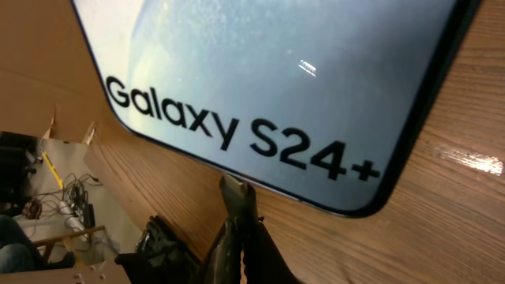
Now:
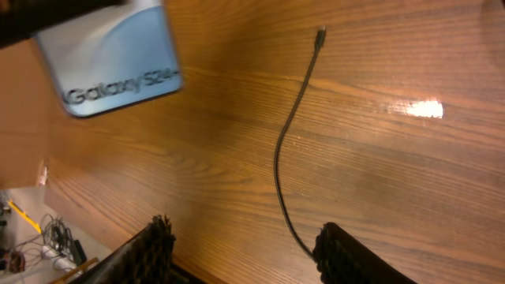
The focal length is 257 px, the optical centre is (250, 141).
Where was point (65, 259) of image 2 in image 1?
[76, 218]
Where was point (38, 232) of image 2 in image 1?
[60, 187]
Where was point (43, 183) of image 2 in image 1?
[87, 143]
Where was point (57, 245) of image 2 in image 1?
[73, 204]
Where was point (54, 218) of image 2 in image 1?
[77, 178]
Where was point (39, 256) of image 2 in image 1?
[54, 210]
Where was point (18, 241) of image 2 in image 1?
[41, 191]
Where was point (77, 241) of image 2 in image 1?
[91, 205]
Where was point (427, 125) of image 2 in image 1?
[481, 179]
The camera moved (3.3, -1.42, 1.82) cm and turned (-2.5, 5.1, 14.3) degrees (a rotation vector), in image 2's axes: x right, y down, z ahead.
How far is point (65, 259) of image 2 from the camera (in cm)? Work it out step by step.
Match in image 1: (76, 218)
Lens distortion: small
Corrected for the turn = (76, 218) rotated by (2.5, -5.1, -14.3) degrees = (69, 256)
Parallax in x = 69 - 65 = 4 px, too small to triangulate
Estimated depth ≈ 232.5 cm
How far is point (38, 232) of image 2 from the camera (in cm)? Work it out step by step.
Match in image 1: (60, 187)
Lens distortion: small
Corrected for the turn = (60, 187) rotated by (2.5, -5.1, -14.3) degrees = (42, 229)
Parallax in x = 42 - 38 = 4 px, too small to triangulate
Estimated depth ≈ 262.4 cm
